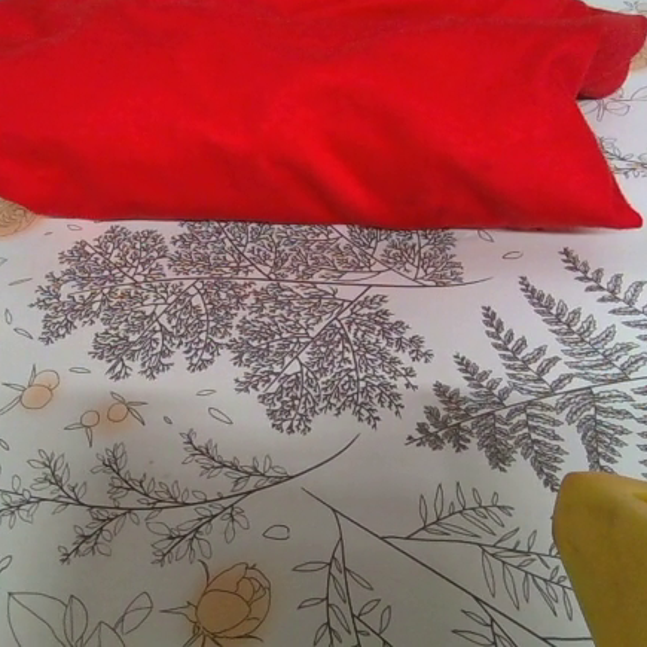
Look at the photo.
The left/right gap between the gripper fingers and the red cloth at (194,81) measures 0.02 metres left.
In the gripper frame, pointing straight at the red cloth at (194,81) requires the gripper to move up.
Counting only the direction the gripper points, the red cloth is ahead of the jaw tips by 0.13 metres.
